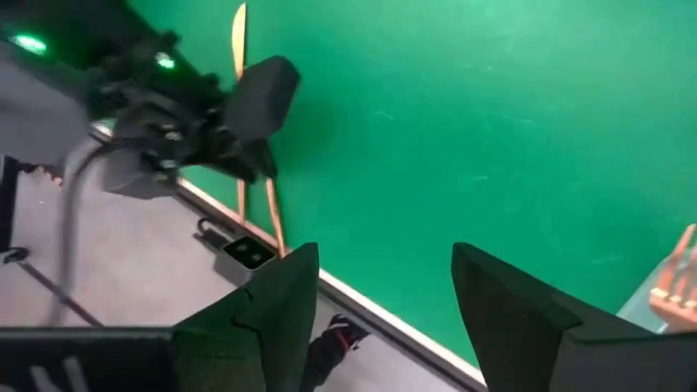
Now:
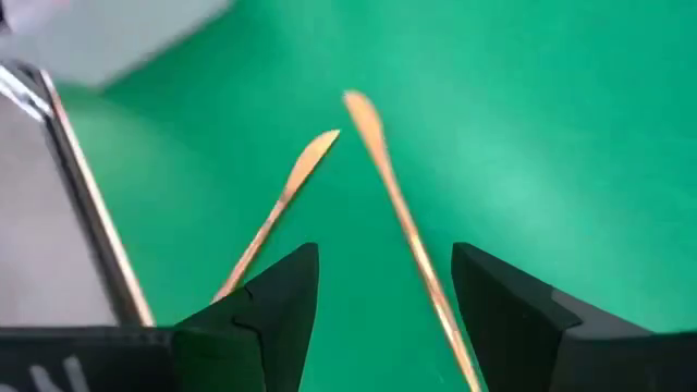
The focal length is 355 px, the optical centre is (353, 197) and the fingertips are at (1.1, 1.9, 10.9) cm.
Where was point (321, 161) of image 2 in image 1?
[246, 36]
